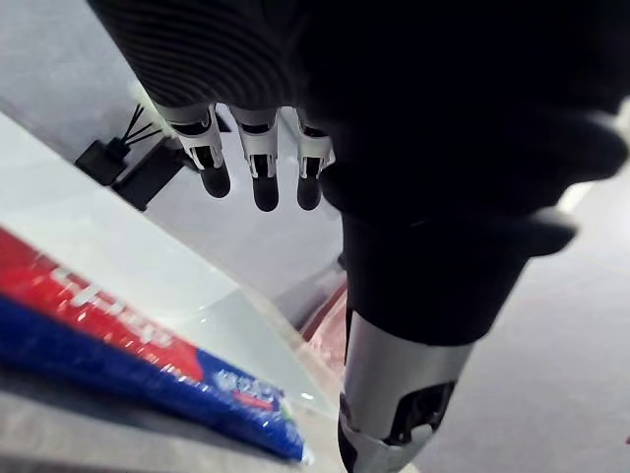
Question: Say whether pixel [369, 344] sits closer to the lens than pixel [583, 367] does.
Answer: yep

Question: So how far is pixel [369, 344] from pixel [394, 453] in millimetres? A rough figure will do.
Answer: 36 mm

Question: How far is it from pixel [131, 386] over to pixel [66, 316] in millimetres? A rough figure will do.
Answer: 32 mm

Question: please estimate depth for pixel [272, 88]
[millimetres] A rough figure will do.
Answer: 67 mm

Question: How far into the scene is pixel [394, 453], counting from the camera in millimetres? A rough figure will do.
Answer: 79 mm

Question: Give the depth of pixel [370, 341] relative to the camera. [millimetres] A rough figure will do.
Answer: 68 mm

Question: how far away is pixel [66, 316] from the camera in this shot
[millimetres] A rough figure will do.
Answer: 92 mm

